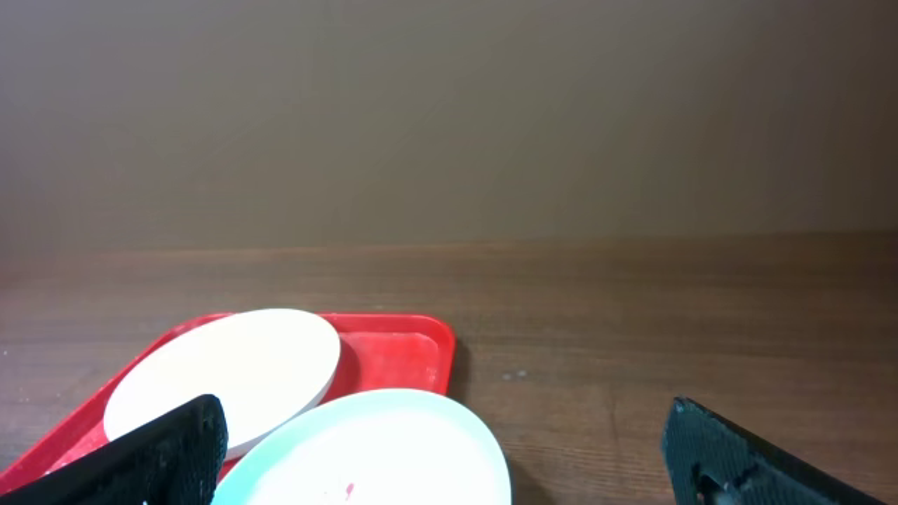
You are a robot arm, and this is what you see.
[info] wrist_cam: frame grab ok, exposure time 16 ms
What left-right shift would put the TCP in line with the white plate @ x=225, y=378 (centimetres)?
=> left by 19.2
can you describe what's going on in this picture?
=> two pale, rounded dishes sit at the lower left, one of them resting on a red tray, on a brown wood-look surface. behind that is a plain greyish wall or panel. two dark gripper fingers poke in from the bottom corners.
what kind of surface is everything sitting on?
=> a brown wood-look tabletop
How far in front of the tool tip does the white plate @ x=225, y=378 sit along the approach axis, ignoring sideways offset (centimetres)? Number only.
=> 23.7
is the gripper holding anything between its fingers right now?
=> no, there's nothing gripped between the fingers.
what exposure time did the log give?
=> 16 ms
